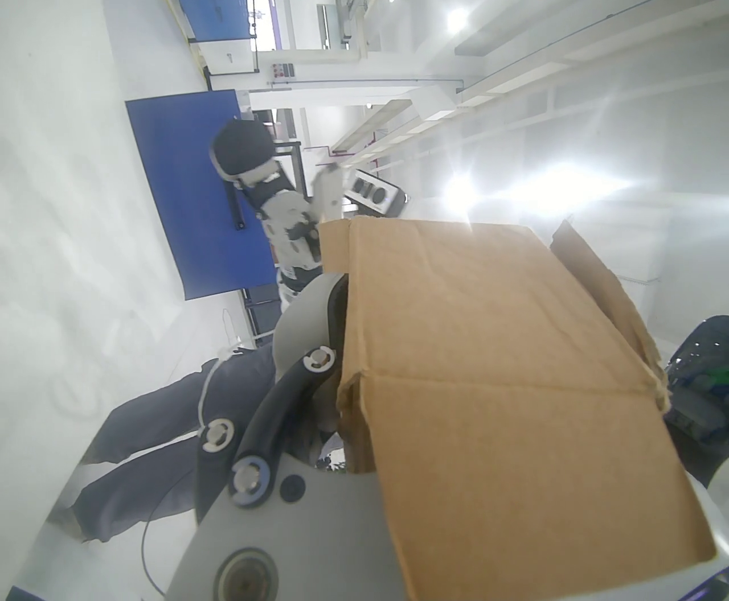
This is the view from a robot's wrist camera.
The offset in depth of the surface at x=502, y=103 relative to the surface at x=590, y=58 is 1.35 metres.
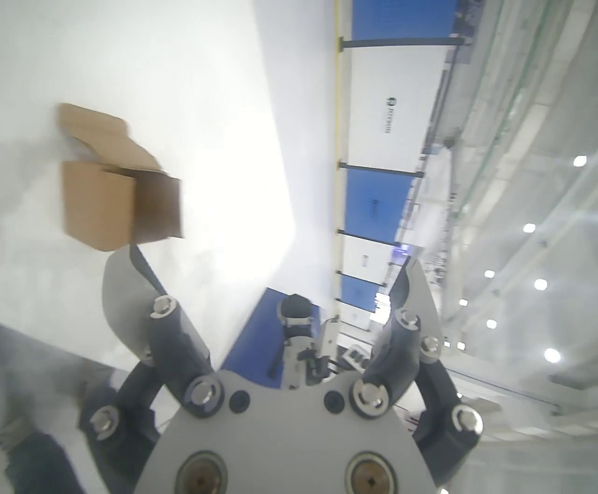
The offset in depth of the surface at x=171, y=61 relative to the surface at x=128, y=56 is 0.05 metres.
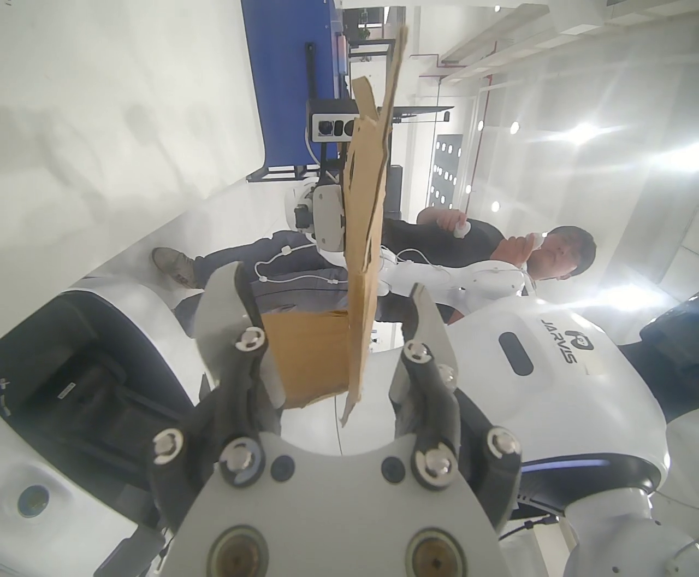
The offset in depth of the surface at x=570, y=78 relative to the surface at x=284, y=103 is 3.52 metres.
